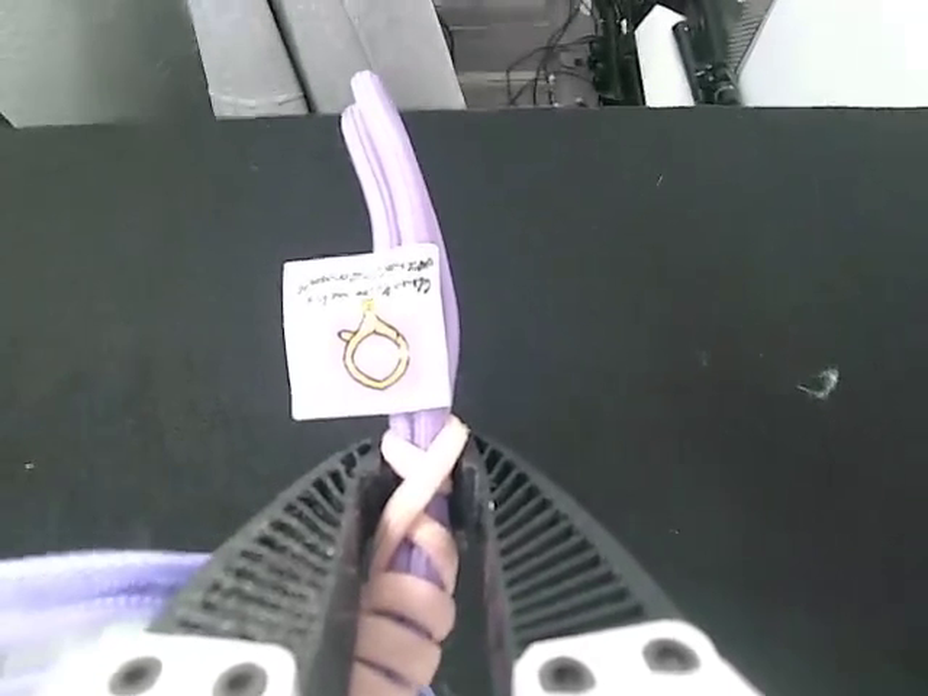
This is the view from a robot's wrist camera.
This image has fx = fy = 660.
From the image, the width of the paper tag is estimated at 3.2 cm.
